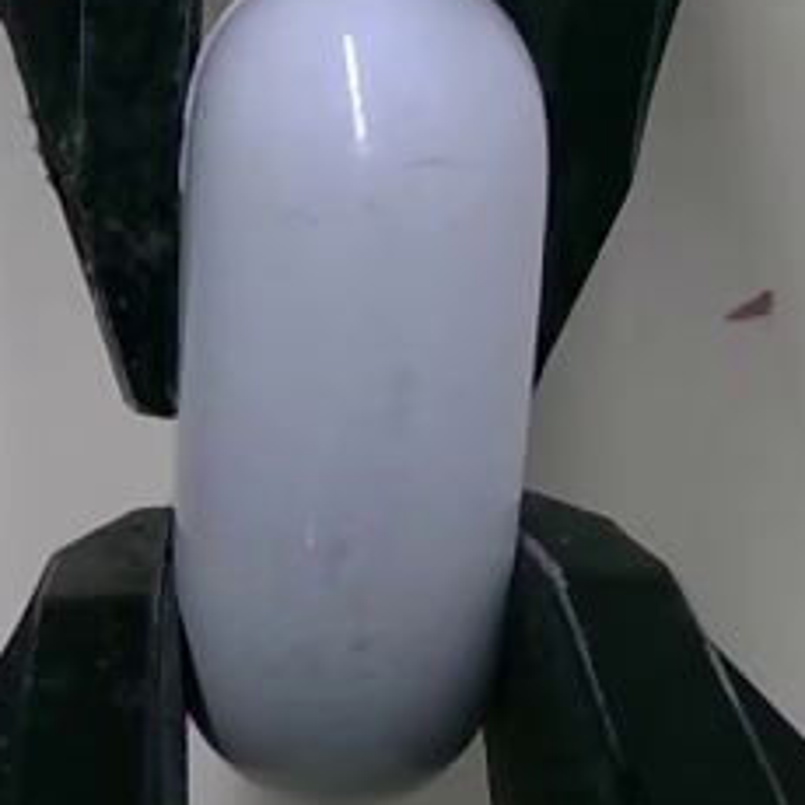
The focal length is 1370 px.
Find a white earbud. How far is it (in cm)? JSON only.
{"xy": [365, 134], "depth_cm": 7.3}
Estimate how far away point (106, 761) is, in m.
0.07
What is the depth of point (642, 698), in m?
0.07
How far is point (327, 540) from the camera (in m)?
0.07
